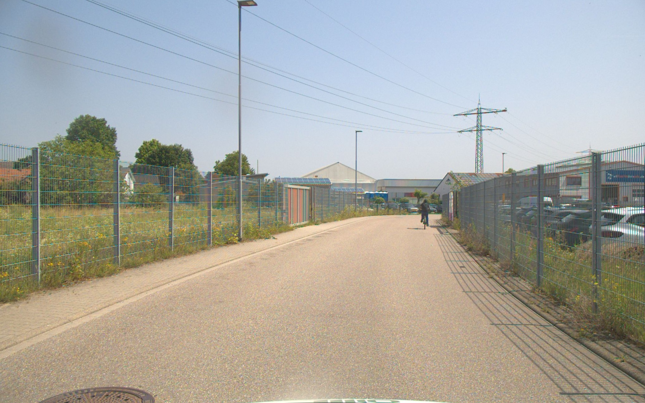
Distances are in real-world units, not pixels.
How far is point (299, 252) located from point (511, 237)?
594 centimetres

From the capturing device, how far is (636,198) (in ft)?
19.7

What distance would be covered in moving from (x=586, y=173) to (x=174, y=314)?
5811mm

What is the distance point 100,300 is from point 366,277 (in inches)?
197

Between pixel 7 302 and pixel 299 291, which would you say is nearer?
pixel 7 302

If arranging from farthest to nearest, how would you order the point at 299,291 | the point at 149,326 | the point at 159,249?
the point at 159,249, the point at 299,291, the point at 149,326

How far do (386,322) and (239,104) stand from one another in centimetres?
1250

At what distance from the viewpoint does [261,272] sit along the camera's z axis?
11.1 m

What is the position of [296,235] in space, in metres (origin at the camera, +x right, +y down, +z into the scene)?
(-1.23, 1.41, 21.48)

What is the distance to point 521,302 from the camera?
8434 millimetres

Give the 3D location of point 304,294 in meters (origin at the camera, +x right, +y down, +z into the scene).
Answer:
(-0.38, 1.48, 8.77)

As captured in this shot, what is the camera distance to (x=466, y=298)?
8669 millimetres

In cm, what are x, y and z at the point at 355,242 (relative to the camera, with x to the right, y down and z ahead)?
(99, 149, 1910)

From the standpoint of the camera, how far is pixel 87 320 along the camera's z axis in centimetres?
657

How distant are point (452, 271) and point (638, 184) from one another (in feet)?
20.4

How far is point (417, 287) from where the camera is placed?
9.38 m

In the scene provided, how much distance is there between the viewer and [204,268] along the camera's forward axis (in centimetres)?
1128

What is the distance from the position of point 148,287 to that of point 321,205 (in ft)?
82.0

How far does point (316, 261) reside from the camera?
13.2 meters

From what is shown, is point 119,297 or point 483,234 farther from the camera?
point 483,234

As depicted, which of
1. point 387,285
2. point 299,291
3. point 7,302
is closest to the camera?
point 7,302

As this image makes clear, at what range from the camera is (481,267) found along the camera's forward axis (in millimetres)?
12738

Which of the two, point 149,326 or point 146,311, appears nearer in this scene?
point 149,326
